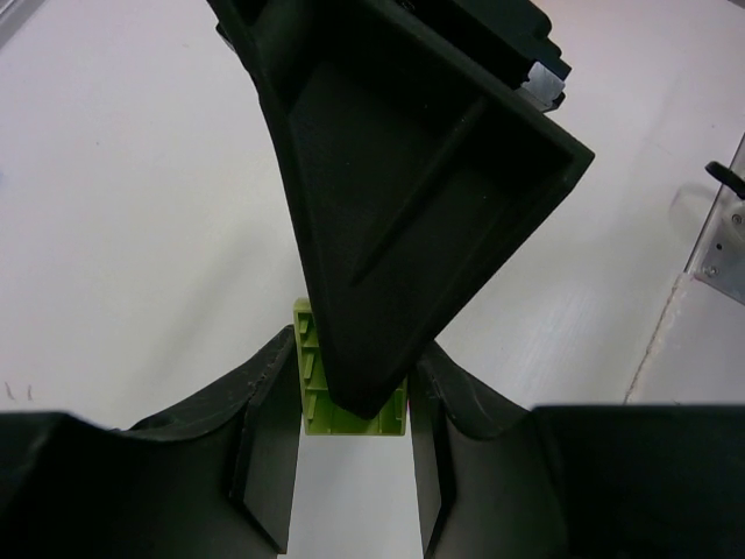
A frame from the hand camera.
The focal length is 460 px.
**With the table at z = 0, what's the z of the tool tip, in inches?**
~10.6 inches

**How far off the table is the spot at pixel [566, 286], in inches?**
~0.0 inches

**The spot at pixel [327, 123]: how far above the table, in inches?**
~13.0 inches

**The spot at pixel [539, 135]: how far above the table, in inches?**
~13.5 inches

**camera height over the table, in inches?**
~16.5 inches

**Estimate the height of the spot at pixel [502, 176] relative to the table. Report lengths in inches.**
~12.9 inches

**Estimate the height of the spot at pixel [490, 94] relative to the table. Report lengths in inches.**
~13.6 inches

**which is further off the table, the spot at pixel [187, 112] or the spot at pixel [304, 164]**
The spot at pixel [304, 164]

